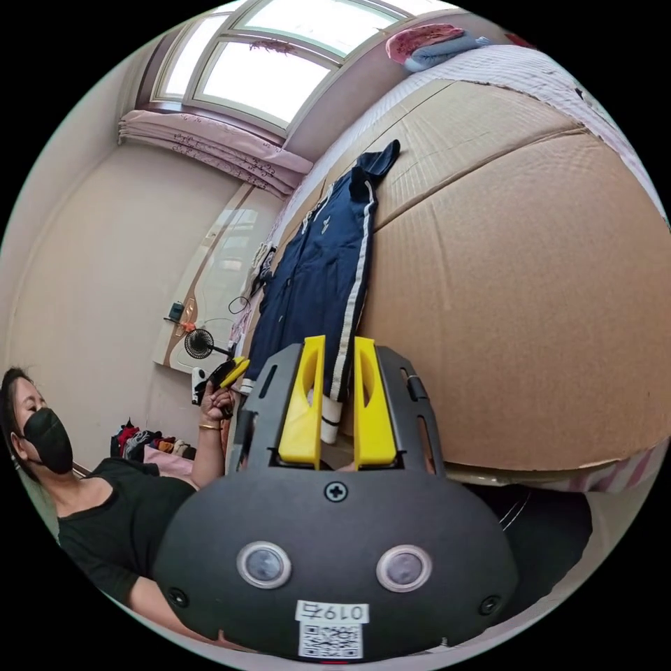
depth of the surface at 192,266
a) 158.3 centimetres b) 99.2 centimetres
a
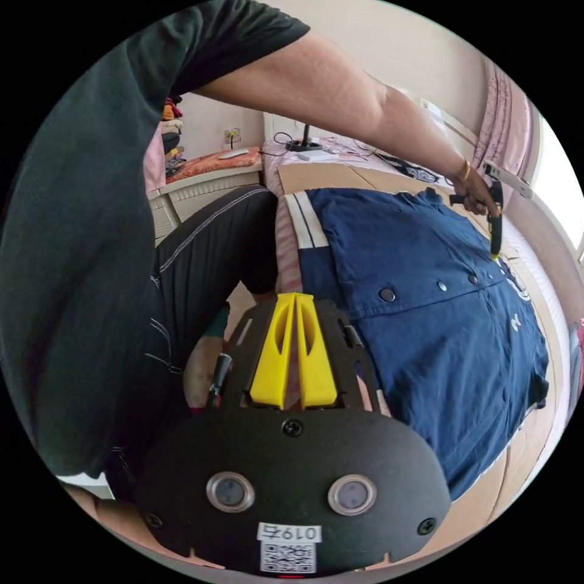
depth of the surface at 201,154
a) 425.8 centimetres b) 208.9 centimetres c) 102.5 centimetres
c
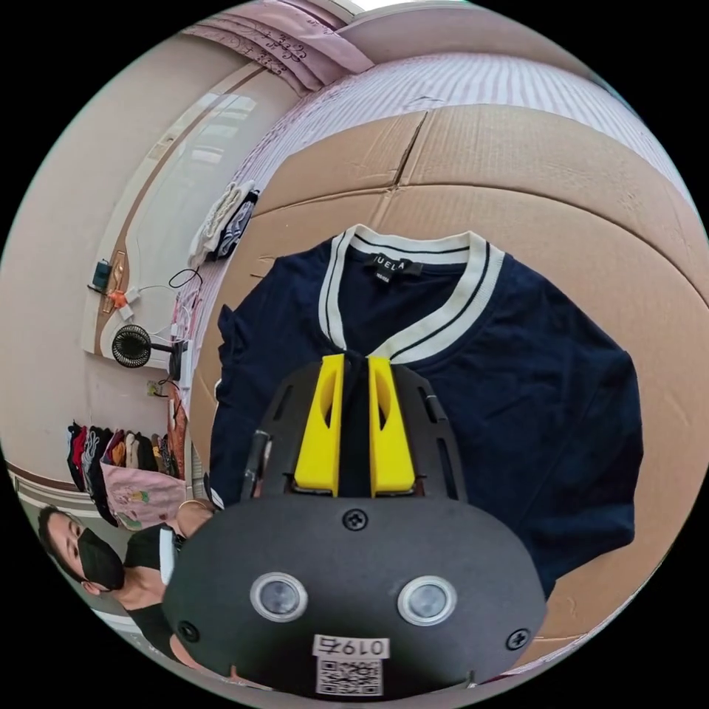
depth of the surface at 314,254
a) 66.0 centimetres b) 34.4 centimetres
b
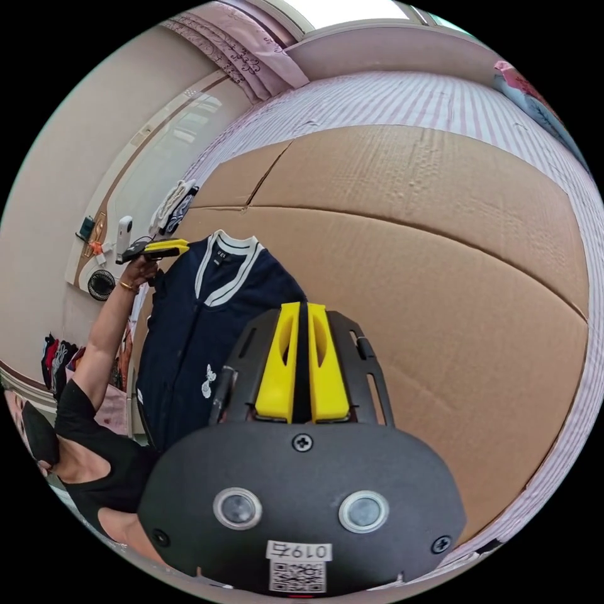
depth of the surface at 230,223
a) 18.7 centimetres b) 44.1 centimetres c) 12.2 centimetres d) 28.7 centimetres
b
